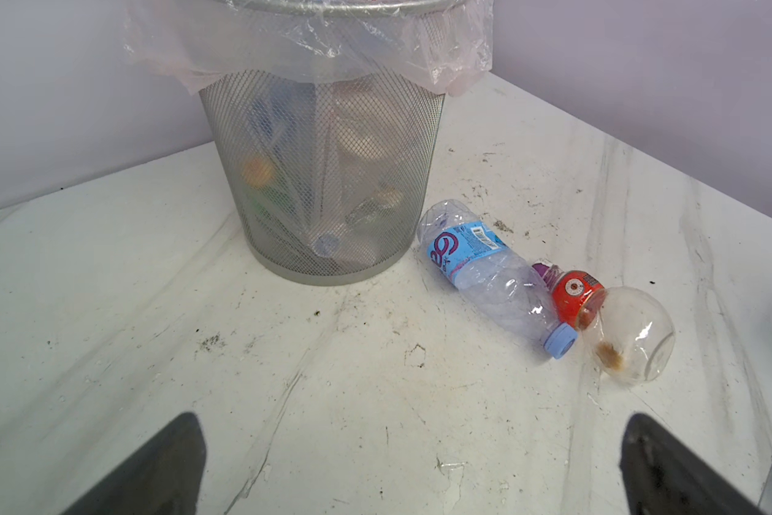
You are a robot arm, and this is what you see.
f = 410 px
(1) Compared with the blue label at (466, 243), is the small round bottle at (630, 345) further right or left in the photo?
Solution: right
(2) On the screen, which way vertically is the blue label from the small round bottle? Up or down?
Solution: up
